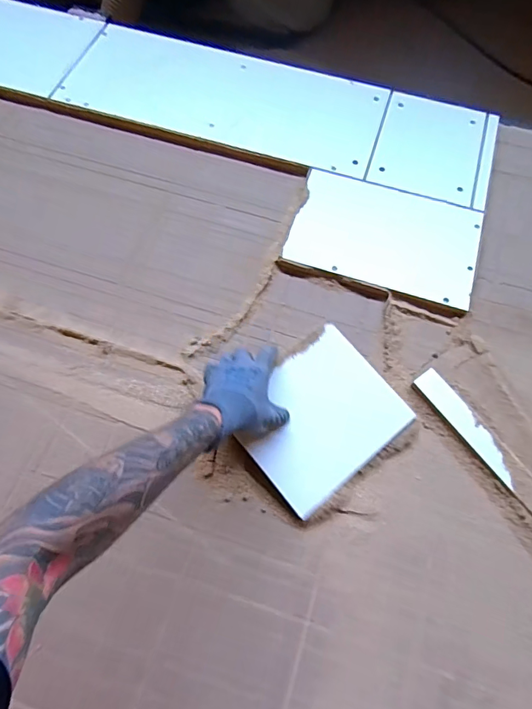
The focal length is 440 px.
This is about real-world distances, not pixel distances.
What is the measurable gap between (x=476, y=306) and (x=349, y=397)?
0.310 metres

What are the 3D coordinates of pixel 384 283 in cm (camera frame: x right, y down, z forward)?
(21.0, -12.4, 76.6)

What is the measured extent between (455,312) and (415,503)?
0.340 metres

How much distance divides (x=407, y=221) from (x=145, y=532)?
705 millimetres

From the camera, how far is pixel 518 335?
0.754 meters

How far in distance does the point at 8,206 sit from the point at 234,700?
0.902m

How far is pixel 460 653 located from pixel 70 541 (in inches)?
19.71

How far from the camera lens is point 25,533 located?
0.328 meters

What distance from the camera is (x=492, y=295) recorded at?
0.785m

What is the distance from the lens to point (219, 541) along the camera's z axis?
595 mm

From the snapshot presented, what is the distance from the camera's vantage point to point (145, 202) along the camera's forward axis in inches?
33.86

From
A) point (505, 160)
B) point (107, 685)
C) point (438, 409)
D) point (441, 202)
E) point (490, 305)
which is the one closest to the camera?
point (107, 685)

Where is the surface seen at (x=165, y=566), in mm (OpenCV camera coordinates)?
(-133, 282, 578)

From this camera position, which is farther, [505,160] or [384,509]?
[505,160]

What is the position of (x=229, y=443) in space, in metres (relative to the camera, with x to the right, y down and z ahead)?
(-0.053, 0.130, 0.638)

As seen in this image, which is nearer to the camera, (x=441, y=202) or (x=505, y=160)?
(x=441, y=202)

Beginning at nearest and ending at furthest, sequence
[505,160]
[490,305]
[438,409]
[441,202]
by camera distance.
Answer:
[438,409] → [490,305] → [441,202] → [505,160]

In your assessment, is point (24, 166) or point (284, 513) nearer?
point (284, 513)

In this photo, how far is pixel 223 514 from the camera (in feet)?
1.994

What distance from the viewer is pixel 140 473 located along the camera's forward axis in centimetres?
41.3

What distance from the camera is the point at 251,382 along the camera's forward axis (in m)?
0.573

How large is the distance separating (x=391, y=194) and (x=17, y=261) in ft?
2.332

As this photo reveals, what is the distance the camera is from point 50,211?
0.850 m
